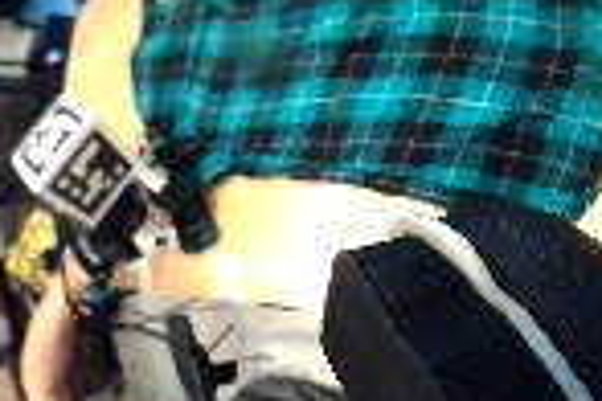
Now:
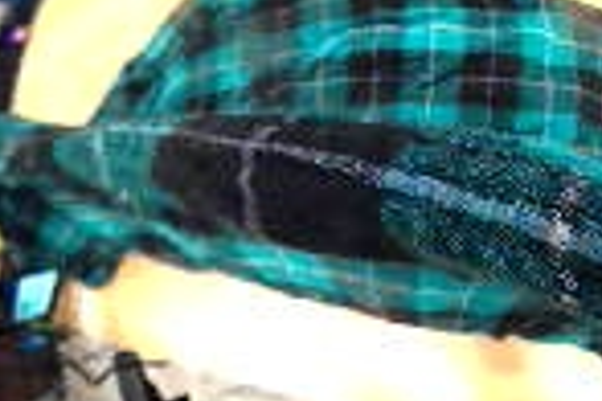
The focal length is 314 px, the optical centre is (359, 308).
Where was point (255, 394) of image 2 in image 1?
[295, 337]
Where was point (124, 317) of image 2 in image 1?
[174, 266]
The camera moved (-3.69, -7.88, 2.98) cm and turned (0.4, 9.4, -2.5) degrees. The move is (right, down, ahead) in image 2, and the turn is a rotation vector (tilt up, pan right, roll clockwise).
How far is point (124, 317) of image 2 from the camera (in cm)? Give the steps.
Same point in image 1: (174, 266)
Lens distortion: too large to triangulate
Estimated depth ≈ 32.4 cm
